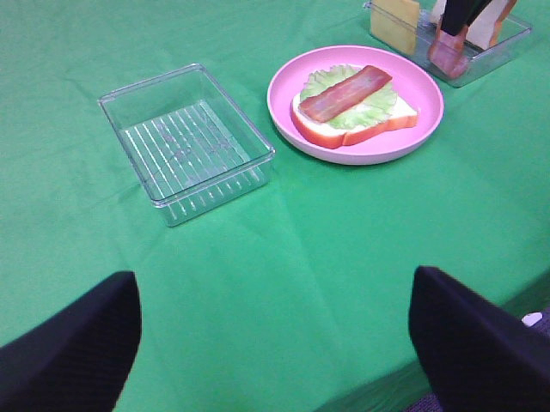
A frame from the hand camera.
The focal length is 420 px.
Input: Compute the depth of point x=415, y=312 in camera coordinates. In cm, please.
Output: It's roughly 11.7 cm from the lens.
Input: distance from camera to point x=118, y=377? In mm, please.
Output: Estimated at 105 mm.
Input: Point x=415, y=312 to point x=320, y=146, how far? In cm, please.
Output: I get 35.6 cm.
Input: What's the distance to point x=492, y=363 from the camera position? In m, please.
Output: 0.082 m.
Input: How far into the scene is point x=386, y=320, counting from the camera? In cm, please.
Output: Maybe 36.7 cm.
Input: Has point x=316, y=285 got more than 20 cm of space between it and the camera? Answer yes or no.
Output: yes
